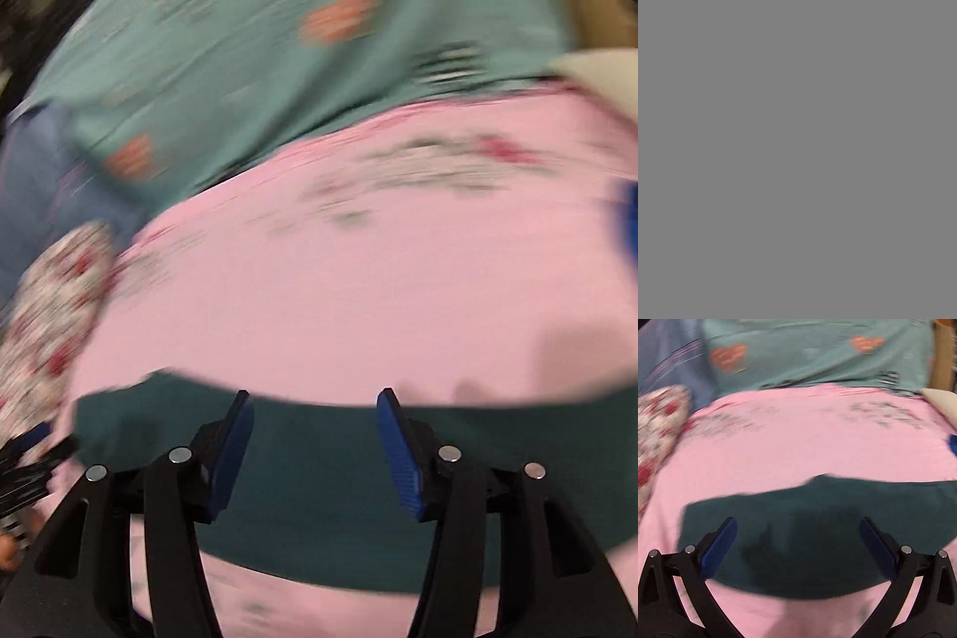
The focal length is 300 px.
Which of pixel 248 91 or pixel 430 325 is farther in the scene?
pixel 248 91

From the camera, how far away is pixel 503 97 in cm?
38.0

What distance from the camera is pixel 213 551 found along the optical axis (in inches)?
7.13

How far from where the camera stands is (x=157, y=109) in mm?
479

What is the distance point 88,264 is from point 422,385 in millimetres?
836

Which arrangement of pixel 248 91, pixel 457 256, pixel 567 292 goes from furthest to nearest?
pixel 248 91 → pixel 457 256 → pixel 567 292

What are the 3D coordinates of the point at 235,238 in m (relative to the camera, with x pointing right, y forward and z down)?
(-0.137, 0.475, -0.132)

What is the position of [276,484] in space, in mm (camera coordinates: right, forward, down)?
(-33, 205, 126)

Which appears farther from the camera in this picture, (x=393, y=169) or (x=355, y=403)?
(x=393, y=169)

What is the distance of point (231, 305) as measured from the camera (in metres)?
0.378

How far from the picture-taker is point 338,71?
43.7 centimetres

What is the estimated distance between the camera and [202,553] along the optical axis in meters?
0.183

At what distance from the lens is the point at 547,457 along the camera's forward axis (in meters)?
0.136

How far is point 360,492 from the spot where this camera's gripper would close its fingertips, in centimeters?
9.7

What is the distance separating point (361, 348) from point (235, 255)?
0.284 meters

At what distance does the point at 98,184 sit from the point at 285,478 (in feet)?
2.768

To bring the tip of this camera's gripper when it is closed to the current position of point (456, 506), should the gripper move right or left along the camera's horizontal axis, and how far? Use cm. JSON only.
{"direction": "right", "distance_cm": 3.1}

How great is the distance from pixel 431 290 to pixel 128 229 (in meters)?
0.801

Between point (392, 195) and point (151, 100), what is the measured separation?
1.889ft

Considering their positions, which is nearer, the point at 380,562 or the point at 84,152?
the point at 380,562

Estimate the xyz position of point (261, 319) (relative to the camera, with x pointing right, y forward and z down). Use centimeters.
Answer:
(-6.5, 33.5, 0.0)

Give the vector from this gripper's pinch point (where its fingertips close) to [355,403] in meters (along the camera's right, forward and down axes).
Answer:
(0.028, 0.095, 0.028)

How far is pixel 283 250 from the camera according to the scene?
0.393m

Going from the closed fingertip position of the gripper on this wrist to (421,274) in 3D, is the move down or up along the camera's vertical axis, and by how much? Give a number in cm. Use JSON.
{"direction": "up", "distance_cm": 7.8}

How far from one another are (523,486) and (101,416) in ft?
1.636

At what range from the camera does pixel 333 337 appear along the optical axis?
10.77 inches

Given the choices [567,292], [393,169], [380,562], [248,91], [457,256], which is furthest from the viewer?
[248,91]
